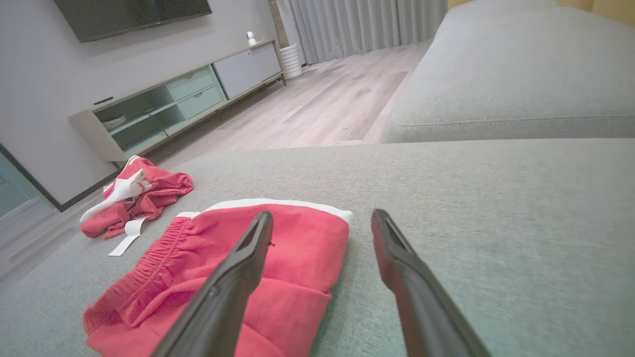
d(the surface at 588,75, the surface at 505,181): 368 mm
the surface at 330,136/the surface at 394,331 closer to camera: the surface at 394,331
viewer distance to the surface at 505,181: 208 mm
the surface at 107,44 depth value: 1699 mm
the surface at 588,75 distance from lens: 368 mm
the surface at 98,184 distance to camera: 1763 mm
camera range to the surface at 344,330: 146 mm
